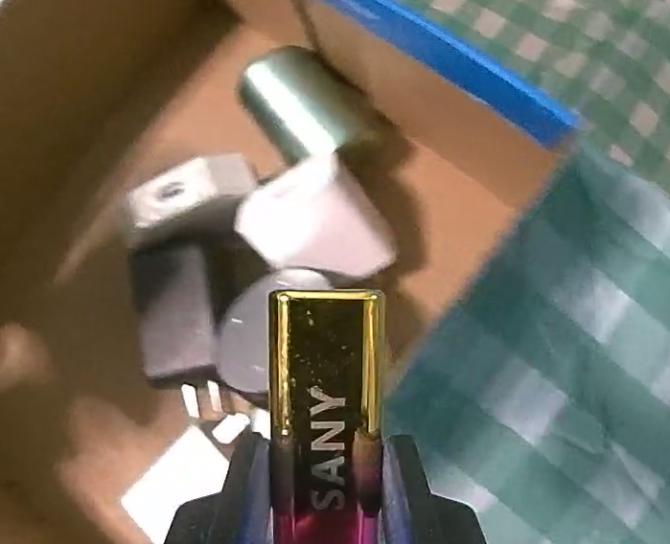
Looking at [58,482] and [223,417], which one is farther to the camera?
[58,482]

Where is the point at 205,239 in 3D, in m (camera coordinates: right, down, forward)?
(-0.059, -0.015, 0.264)

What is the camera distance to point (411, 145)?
290mm

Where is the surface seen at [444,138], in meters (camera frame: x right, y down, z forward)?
(0.050, -0.061, 0.262)

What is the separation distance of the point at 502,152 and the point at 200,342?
0.487ft

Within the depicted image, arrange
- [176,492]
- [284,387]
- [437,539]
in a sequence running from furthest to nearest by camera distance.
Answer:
[176,492], [284,387], [437,539]

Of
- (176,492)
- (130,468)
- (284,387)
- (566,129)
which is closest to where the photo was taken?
(284,387)

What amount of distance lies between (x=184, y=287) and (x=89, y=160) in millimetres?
122

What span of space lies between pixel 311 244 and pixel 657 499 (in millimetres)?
209

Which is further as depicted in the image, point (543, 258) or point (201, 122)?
point (201, 122)

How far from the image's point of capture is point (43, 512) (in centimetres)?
28.9

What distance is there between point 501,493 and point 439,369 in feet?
0.22

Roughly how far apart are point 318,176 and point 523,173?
0.08m

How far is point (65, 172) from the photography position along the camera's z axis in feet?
1.04

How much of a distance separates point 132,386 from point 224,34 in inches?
7.94

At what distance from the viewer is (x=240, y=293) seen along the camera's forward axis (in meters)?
0.29

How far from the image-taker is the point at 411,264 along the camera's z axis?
0.923 feet

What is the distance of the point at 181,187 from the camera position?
0.25m

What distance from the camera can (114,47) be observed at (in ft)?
0.94

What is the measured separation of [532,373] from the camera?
0.27 m

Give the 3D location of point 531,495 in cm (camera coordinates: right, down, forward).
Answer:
(9.4, 10.5, 25.6)

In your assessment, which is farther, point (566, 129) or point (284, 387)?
point (566, 129)

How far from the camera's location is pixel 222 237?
0.28m
